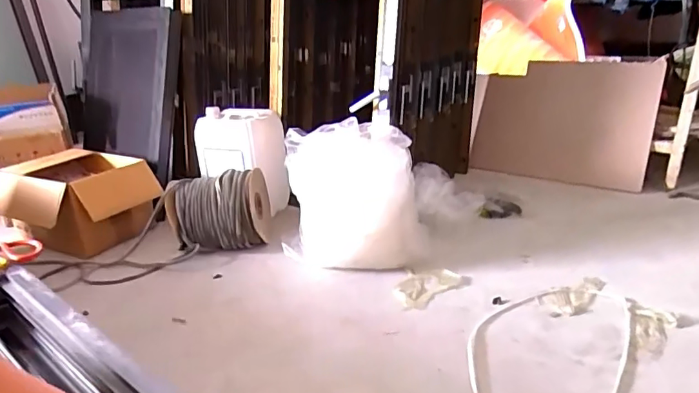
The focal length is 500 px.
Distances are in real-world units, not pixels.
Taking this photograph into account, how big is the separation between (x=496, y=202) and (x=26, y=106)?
204.6 centimetres

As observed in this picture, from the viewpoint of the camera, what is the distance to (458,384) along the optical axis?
3.391 feet

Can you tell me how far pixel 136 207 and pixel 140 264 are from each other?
247 mm

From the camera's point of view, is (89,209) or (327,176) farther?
(89,209)

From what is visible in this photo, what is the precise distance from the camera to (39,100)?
7.247 ft

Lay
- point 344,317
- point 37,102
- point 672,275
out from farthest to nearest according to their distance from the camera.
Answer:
point 37,102, point 672,275, point 344,317

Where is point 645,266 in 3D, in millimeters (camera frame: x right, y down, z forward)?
(862, 204, 1456)

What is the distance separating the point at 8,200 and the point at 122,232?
362 millimetres

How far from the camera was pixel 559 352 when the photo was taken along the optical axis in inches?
43.56

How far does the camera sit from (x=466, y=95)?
7.395ft

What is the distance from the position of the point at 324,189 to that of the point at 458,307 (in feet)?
1.795

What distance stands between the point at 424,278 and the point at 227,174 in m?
0.735

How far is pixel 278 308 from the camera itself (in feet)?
4.178

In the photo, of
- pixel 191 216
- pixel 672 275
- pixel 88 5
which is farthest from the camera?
pixel 88 5

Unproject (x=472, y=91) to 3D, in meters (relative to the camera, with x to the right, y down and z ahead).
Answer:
(0.573, -0.486, 2.322)

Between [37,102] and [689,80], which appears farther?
[37,102]

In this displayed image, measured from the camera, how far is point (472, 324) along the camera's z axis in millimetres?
1226

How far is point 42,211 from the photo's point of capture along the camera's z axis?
1647mm

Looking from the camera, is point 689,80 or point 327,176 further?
point 689,80

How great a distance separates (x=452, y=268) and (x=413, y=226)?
255 millimetres

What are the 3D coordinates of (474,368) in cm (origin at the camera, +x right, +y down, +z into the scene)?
(26.8, 36.8, 107.2)

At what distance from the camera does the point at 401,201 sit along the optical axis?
1.348 m

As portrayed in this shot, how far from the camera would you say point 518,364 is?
1.073 m
